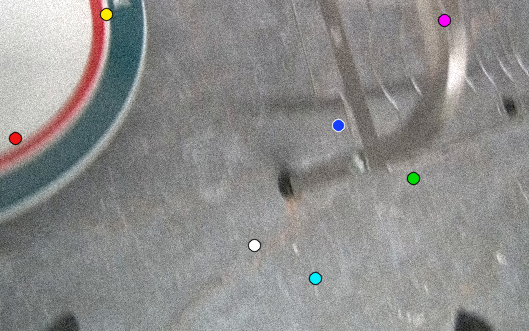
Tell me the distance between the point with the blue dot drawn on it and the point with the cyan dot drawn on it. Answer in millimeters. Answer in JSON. {"value_mm": 108}
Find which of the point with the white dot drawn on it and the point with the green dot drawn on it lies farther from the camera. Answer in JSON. {"value": "point with the green dot drawn on it"}
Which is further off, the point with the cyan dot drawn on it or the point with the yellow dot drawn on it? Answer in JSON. {"value": "point with the cyan dot drawn on it"}
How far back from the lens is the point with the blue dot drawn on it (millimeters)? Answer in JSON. {"value_mm": 312}
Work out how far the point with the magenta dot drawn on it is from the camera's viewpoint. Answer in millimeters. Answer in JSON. {"value_mm": 147}
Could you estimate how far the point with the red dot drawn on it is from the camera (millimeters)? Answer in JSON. {"value_mm": 195}
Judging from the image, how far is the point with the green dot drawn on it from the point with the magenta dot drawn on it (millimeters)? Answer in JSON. {"value_mm": 213}
